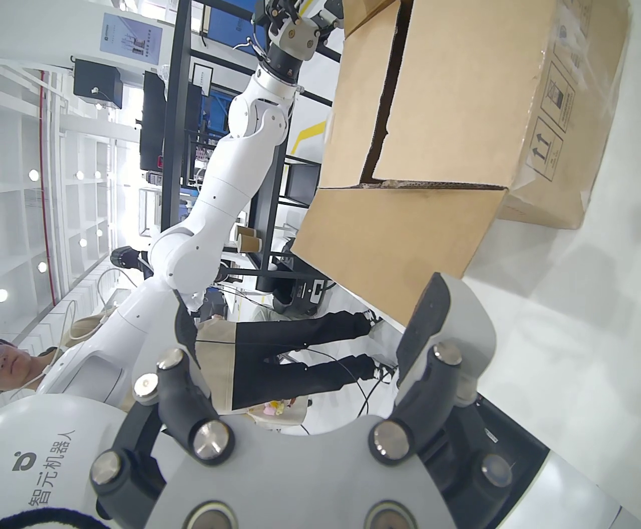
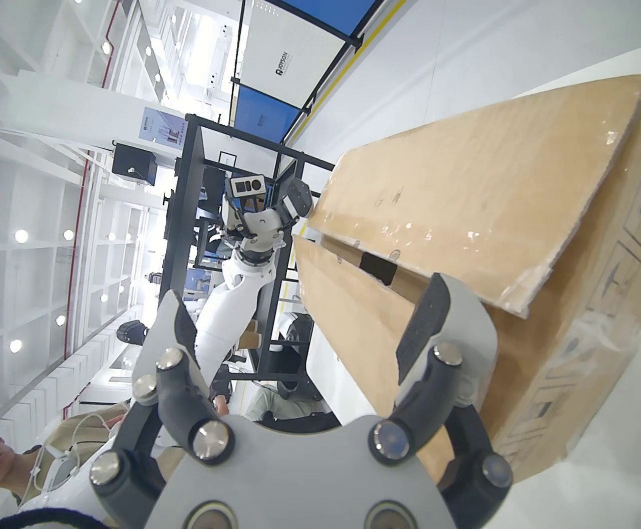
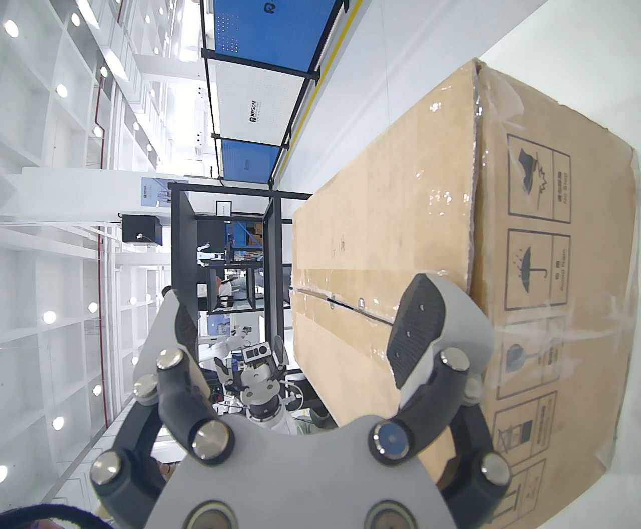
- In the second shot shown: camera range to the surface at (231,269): 47.8 cm
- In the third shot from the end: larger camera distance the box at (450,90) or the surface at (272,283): the surface at (272,283)
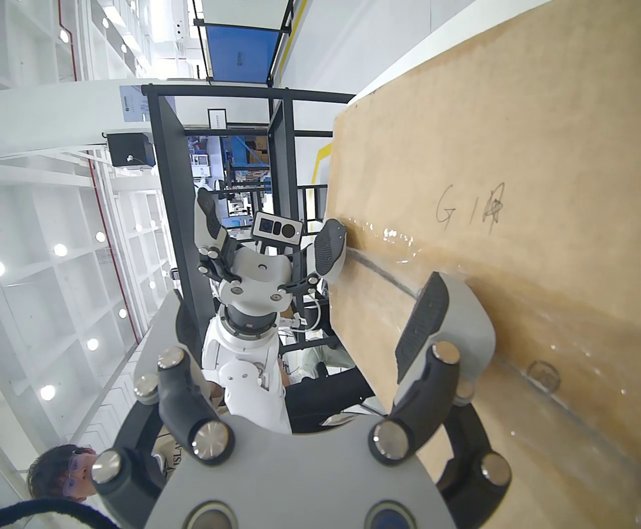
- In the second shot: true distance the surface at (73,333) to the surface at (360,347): 596.9 cm
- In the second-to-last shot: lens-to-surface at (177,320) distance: 9.6 cm
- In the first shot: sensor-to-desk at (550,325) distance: 24.9 cm
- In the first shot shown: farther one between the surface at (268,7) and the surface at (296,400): the surface at (296,400)
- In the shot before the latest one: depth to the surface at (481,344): 7.8 cm
